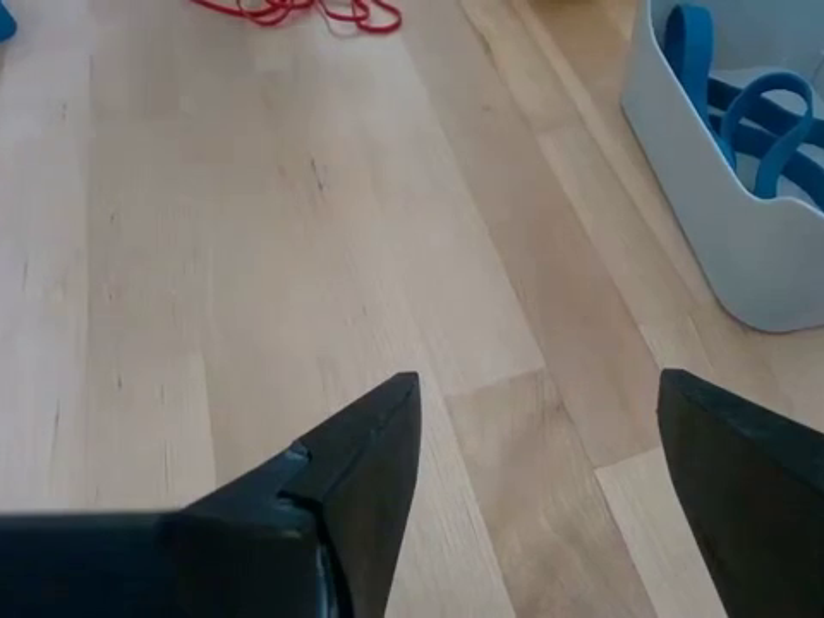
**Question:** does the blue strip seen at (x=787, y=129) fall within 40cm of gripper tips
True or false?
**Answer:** True.

